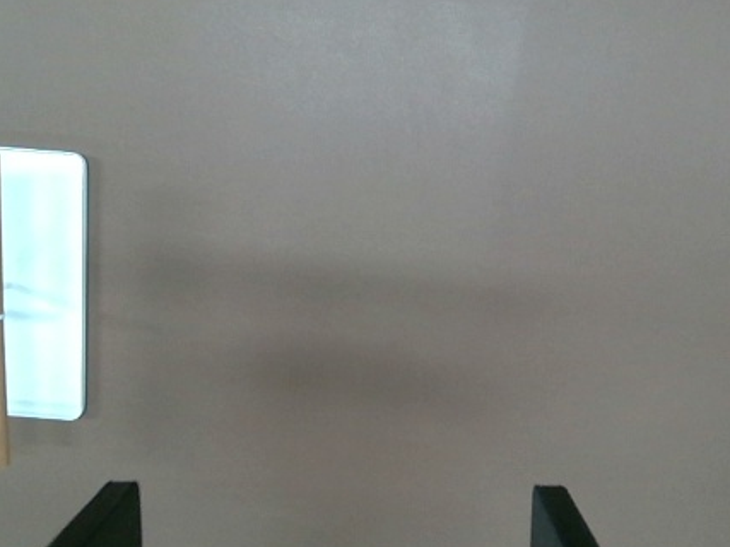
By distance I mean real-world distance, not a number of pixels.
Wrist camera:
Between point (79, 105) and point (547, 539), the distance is 53.7 cm.
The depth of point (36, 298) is 58.4 cm.
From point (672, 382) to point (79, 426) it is 54.0 cm.
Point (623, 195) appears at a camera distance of 56.2 cm.
